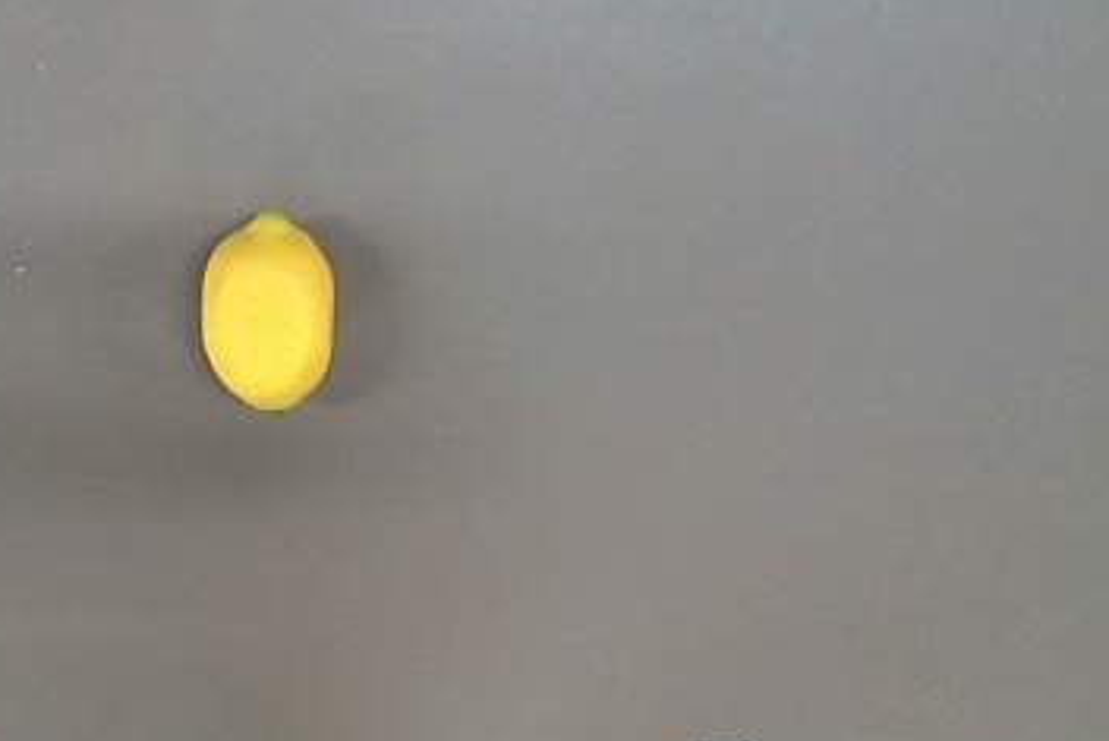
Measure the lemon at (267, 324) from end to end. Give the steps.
Physical size: about 8.8 cm
Edges: (267, 212), (267, 408)
Size in pixels = 408 - 212 = 196 px
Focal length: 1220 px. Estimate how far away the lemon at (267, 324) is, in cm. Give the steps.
Depth = focal length * physical size / size in pixels = 1220 * 8.8 / 196 = 54.8 cm
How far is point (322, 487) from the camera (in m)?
0.616
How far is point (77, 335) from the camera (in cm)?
60.2
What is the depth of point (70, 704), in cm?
64.6
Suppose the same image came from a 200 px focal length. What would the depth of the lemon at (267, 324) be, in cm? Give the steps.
Depth = focal length * physical size / size in pixels = 200 * 8.8 / 196 = 9.0 cm
